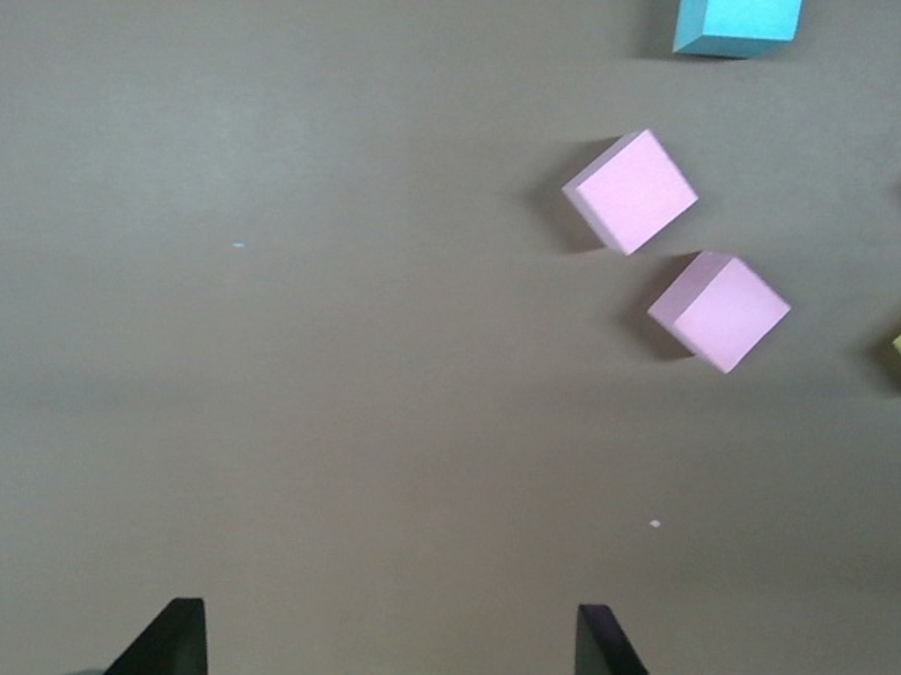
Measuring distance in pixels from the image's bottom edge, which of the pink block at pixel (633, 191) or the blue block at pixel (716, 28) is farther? The blue block
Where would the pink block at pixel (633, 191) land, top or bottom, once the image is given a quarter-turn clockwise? Bottom
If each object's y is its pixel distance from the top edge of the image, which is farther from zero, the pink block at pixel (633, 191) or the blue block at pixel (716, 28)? The pink block
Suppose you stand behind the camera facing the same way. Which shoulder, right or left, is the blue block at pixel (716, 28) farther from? Left
